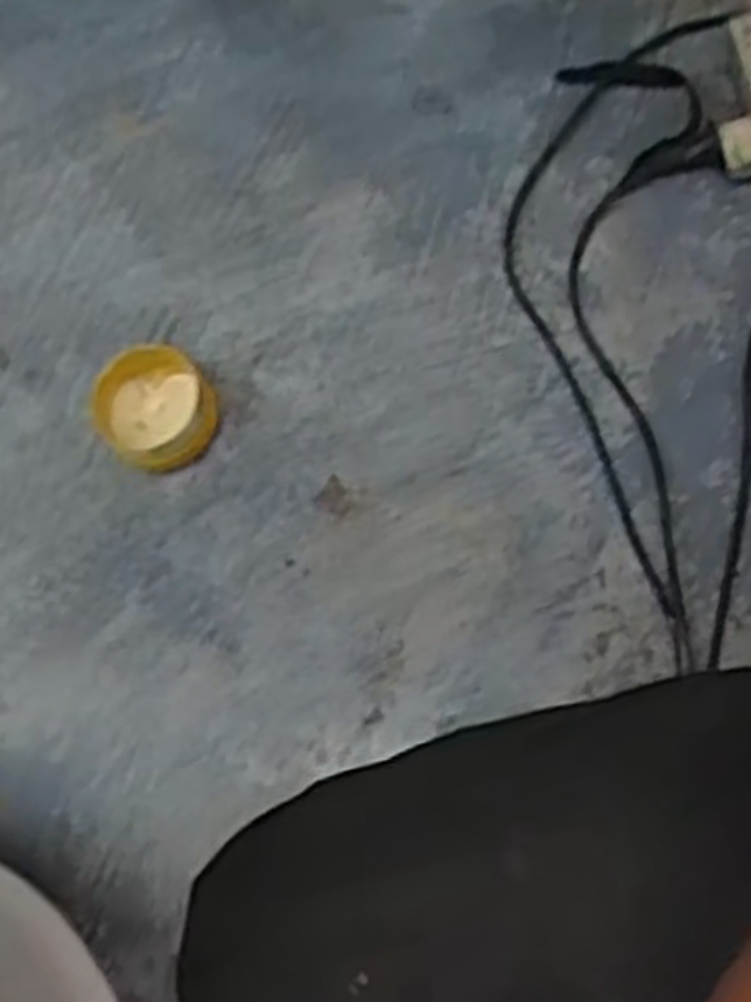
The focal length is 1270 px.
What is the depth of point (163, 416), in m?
0.940
